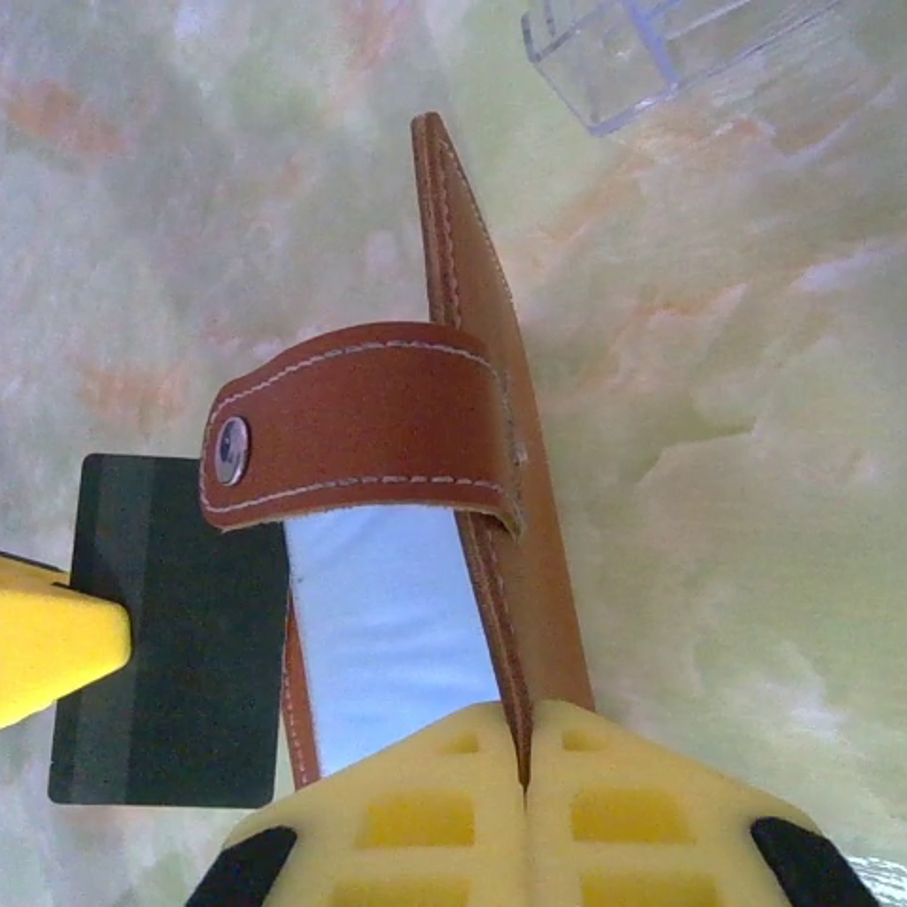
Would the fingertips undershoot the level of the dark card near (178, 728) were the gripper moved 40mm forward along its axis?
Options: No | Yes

Yes

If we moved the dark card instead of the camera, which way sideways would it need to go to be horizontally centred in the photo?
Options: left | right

right

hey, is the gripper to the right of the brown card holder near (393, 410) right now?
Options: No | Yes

Yes

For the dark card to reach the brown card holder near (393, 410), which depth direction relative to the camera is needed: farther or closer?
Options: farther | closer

closer

